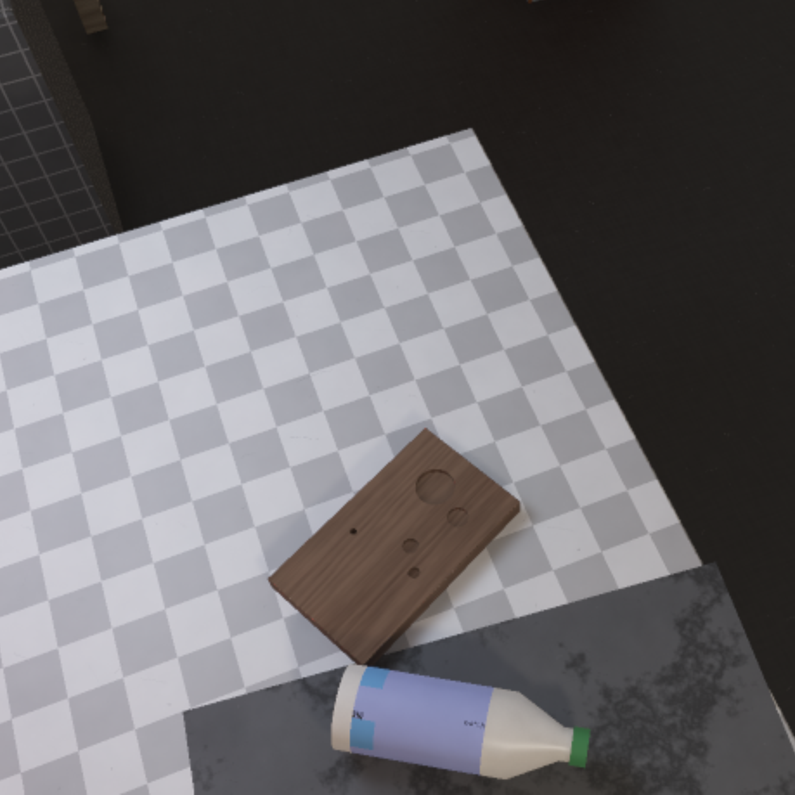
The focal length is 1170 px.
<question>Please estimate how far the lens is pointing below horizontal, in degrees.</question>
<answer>58 deg</answer>
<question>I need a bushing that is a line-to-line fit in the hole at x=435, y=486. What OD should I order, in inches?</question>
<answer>1.5 inches</answer>
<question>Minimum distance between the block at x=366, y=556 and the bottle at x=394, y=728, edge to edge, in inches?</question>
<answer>0.3 inches</answer>
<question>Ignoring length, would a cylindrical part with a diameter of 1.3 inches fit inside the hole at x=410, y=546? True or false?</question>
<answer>false</answer>
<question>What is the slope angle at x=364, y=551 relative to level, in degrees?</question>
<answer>0 deg</answer>
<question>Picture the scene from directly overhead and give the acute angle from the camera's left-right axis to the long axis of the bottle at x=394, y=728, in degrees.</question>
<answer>13 deg</answer>
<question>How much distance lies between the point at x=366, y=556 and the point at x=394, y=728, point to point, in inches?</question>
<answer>6.8 inches</answer>
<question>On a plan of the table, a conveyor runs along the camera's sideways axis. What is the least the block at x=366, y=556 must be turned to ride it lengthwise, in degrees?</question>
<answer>46 deg</answer>
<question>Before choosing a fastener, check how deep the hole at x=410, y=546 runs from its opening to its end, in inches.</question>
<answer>0.2 inches</answer>
